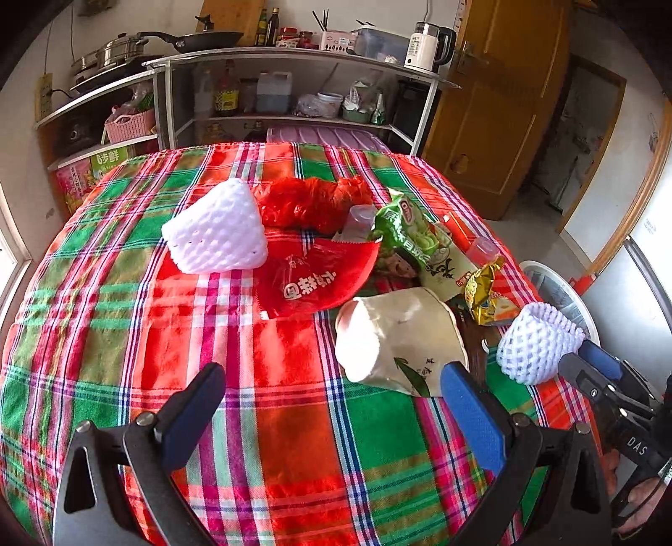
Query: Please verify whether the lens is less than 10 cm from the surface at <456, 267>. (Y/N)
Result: N
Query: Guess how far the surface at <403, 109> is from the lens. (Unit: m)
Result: 1.023 m
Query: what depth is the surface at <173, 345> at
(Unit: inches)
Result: 5.5 in
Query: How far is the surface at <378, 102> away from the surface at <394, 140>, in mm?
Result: 219 mm
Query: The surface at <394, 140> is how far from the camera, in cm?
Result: 112.7 cm
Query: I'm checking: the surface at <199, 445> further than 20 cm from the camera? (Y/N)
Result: N
